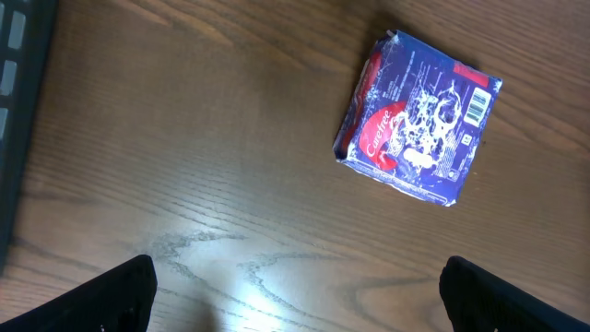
> Should the jaws be shifted right to match up with the purple packet? (yes/no)
yes
> How far to go forward till I'm level with the purple packet?
17.5 centimeters
